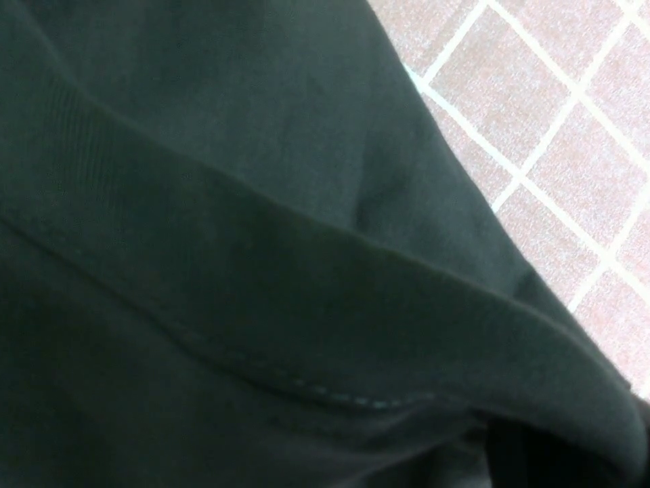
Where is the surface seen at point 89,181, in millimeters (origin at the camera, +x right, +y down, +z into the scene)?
(-62, -16, 161)

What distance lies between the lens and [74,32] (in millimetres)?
173

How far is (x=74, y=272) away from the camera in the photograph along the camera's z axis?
0.526 feet

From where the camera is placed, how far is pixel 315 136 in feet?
0.616

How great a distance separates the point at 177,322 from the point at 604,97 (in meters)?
0.172

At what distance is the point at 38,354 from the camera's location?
0.167 m

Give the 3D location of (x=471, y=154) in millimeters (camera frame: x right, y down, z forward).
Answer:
(50, -30, 210)

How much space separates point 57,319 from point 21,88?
63 mm

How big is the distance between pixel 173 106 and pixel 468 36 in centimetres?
10.3

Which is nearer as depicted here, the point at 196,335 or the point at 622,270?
the point at 196,335

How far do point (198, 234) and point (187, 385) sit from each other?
0.130ft

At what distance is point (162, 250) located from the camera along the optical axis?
0.526ft

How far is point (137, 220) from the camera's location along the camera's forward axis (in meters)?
0.161

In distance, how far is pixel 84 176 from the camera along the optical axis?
0.530 ft

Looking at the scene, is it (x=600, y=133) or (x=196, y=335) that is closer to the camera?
(x=196, y=335)

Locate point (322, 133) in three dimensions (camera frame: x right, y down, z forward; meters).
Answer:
(-0.001, -0.034, 0.189)

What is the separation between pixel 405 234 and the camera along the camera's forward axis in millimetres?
192

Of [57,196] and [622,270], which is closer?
[57,196]

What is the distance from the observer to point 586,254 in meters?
0.223

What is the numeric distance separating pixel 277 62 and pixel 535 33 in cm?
9.5

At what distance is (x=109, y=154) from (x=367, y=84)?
0.271ft
